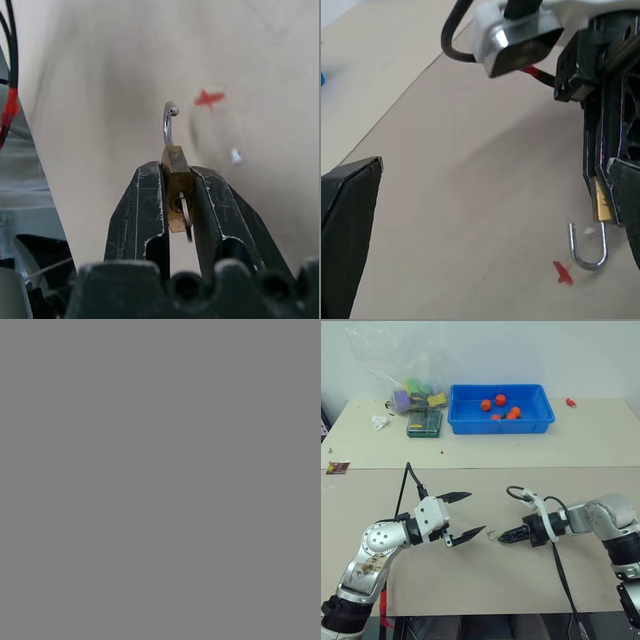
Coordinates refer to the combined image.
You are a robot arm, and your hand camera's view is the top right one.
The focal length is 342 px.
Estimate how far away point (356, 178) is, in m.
0.082
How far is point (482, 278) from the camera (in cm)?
18.2
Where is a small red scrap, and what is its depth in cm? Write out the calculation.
Location: (563, 273)
Edge pixels: (555, 261), (568, 285)
Apparent size = √((568 − 555)² + (285 − 261)²) = 27 px
Physical size ≈ 1.3 cm
Depth = focal length × physical size ÷ apparent size = 342 × 1.3 ÷ 27 = 16.5 cm
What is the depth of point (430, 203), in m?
0.236
